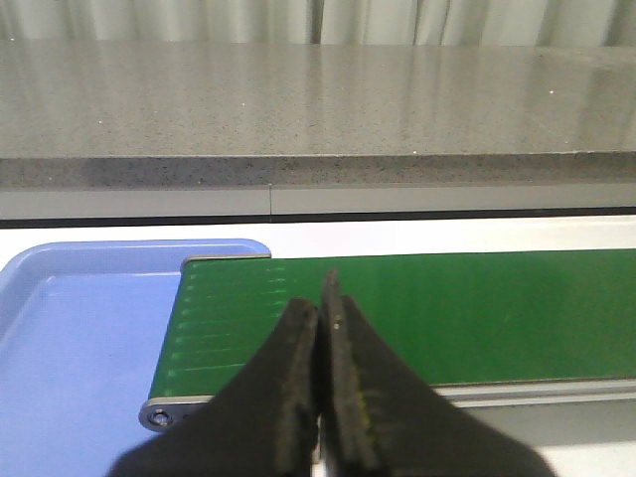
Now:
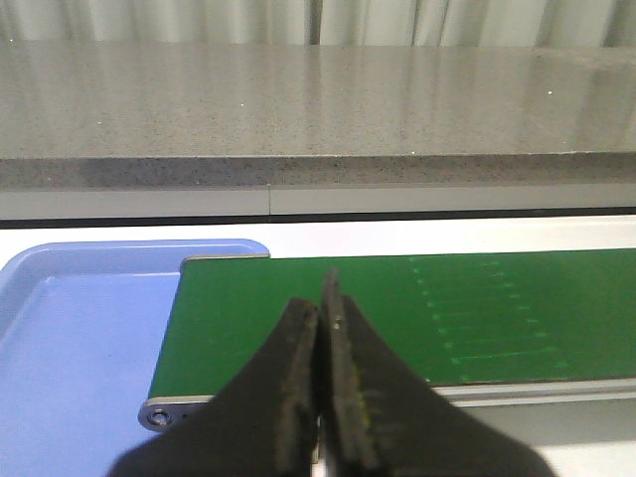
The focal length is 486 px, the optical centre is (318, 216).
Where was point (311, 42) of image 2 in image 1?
[312, 41]
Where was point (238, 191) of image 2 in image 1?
[239, 190]
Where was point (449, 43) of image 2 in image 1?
[451, 42]
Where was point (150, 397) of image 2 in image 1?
[151, 397]
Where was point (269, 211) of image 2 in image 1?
[270, 210]
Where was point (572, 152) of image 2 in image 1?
[574, 152]
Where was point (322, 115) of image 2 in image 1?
[323, 115]
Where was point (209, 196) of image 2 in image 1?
[210, 195]
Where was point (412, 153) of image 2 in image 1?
[414, 153]
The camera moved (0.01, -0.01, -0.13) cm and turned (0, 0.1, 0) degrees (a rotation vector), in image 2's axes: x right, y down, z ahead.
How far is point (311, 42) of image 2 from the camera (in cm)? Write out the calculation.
Match in image 1: (312, 41)
Lens distortion: small
With the camera's turn undone = (312, 41) rotated by (0, -0.1, 0) degrees = (311, 41)
Disparity in y = 41 - 42 = -1 px, too small to triangulate
Estimated depth: about 116.5 cm
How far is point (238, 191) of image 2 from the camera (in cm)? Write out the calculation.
Match in image 1: (239, 190)
Lens distortion: small
With the camera's turn undone = (239, 190) rotated by (0, -0.1, 0) degrees = (238, 190)
Disparity in y = 190 - 191 = -1 px, too small to triangulate
Estimated depth: about 60.3 cm
